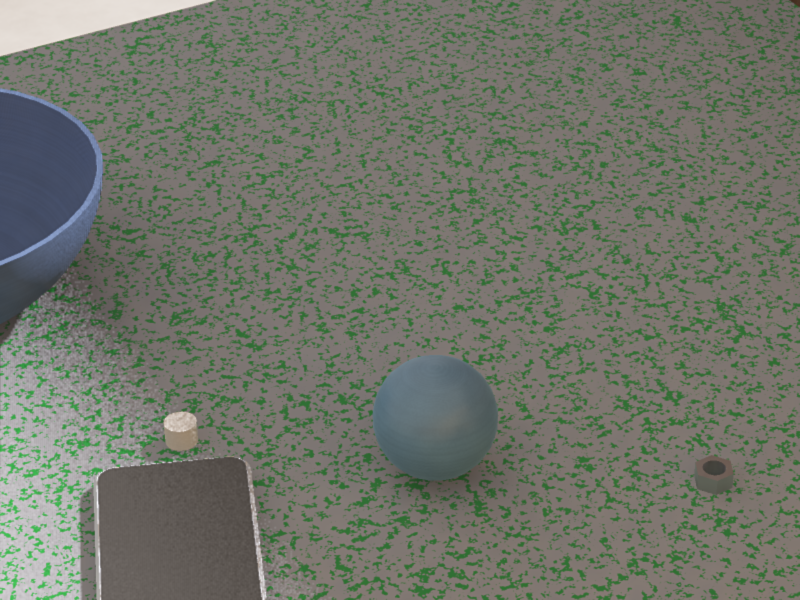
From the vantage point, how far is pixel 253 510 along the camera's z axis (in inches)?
39.24

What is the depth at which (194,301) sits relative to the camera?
1.144m

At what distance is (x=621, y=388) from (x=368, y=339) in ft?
0.424

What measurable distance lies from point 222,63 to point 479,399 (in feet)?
1.386

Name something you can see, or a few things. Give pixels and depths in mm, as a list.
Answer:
- ball (435, 417): 987 mm
- cap (180, 431): 1038 mm

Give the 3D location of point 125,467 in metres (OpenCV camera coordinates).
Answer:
(-0.125, 0.076, 1.022)

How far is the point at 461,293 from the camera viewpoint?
114.6 cm

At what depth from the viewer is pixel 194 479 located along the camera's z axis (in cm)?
101.4

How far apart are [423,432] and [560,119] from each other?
0.350 meters

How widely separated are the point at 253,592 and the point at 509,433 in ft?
0.533

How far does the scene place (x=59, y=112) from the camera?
116.7 centimetres

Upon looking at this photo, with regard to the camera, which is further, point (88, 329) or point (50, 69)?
point (50, 69)

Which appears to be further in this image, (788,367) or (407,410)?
(788,367)

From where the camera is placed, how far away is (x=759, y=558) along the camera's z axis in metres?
0.976

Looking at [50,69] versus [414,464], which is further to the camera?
[50,69]

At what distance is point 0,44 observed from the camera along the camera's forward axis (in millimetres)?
3062

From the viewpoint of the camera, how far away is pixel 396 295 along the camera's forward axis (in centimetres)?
114.5

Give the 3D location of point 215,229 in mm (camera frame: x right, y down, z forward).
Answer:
(-98, -38, 1199)
